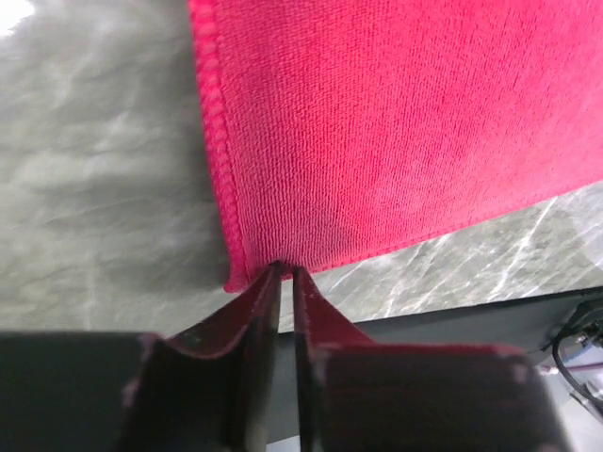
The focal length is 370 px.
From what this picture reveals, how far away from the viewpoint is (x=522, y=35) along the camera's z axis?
11.7 cm

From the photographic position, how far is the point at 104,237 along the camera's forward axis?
116 millimetres

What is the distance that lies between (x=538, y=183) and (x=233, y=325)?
0.165m

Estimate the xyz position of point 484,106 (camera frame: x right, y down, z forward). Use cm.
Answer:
(6.7, -4.4, 13.2)

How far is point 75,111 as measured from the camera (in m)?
0.090

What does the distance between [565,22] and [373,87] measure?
0.229 ft

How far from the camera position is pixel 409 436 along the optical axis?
29 mm

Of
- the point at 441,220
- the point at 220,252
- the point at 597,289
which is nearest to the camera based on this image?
the point at 220,252

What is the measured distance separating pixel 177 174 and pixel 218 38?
4.1cm

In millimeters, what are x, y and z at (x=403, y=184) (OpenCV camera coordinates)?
(40, -17, 144)

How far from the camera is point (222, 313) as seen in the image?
9.3 cm

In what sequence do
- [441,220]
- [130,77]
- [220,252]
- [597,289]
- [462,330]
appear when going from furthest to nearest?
[597,289], [462,330], [441,220], [220,252], [130,77]

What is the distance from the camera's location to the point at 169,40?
87mm

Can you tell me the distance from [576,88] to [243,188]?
5.29 inches

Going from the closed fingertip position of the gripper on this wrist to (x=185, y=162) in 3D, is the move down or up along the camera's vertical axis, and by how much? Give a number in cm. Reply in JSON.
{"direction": "up", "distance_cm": 3.7}

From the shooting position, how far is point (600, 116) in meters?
0.158

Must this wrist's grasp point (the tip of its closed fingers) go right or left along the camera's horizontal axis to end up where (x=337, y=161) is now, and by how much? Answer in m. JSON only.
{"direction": "right", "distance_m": 0.019}

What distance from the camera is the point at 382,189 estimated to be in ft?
0.464

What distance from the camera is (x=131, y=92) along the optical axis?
92 millimetres

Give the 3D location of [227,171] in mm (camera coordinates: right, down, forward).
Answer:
(-22, -17, 113)

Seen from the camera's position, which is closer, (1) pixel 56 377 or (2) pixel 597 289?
(1) pixel 56 377

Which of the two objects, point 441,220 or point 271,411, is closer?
point 441,220

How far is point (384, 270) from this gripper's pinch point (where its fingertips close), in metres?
0.060

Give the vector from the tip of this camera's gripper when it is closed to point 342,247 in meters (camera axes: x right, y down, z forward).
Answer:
(0.024, -0.010, 0.006)

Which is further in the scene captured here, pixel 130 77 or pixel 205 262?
pixel 205 262

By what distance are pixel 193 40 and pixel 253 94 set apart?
0.020 meters

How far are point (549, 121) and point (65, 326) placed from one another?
0.205m
